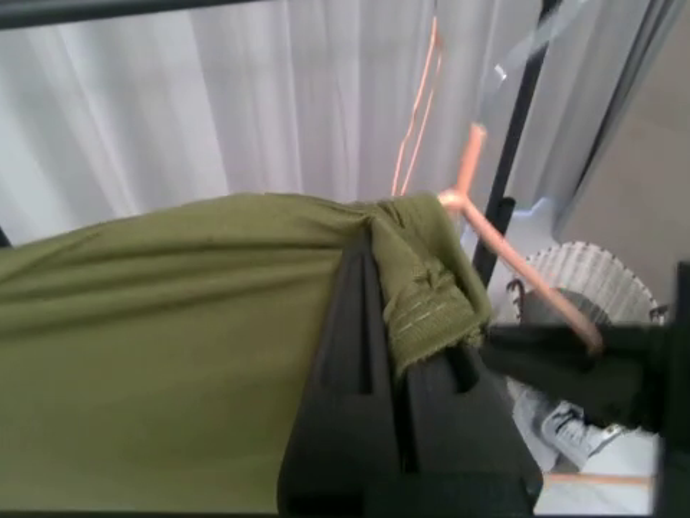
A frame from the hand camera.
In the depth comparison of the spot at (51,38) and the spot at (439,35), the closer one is the spot at (51,38).
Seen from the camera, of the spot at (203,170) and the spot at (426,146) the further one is the spot at (426,146).
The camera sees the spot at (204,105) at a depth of 1.10 m.
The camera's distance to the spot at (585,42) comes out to 1.49 m.
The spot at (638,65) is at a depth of 1.53 m.
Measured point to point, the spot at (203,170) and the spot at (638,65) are 1.43 m apart.
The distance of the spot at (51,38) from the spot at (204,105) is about 0.33 m.
